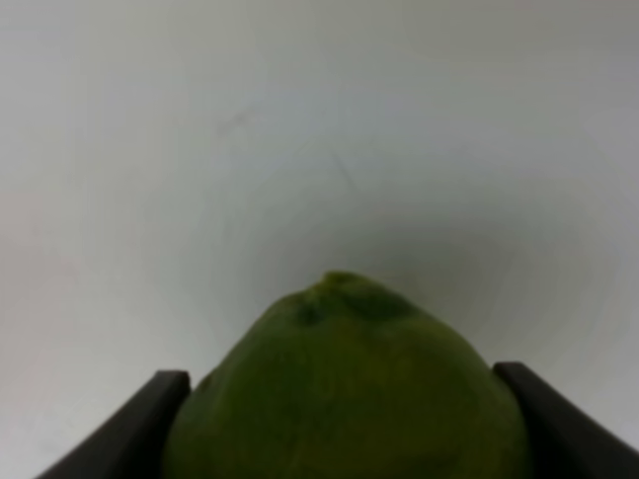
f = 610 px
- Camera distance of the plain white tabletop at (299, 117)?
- The plain white tabletop at (299, 117) has a depth from the camera of 145 millimeters.
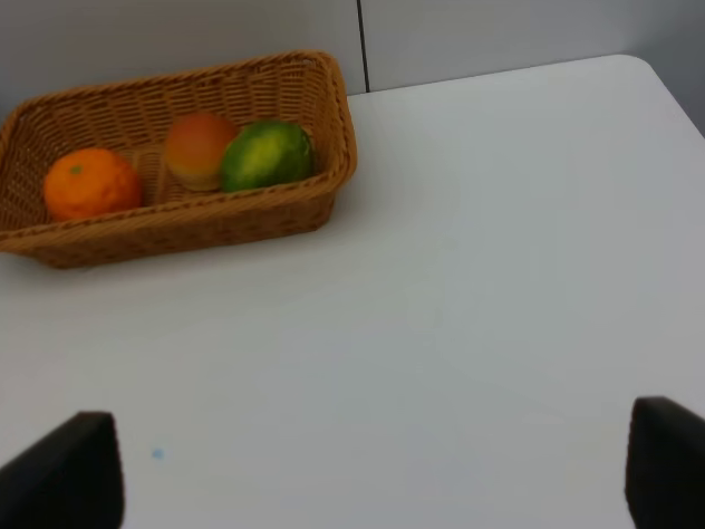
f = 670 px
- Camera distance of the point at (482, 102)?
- The point at (482, 102) has a depth from the camera of 638 millimeters.
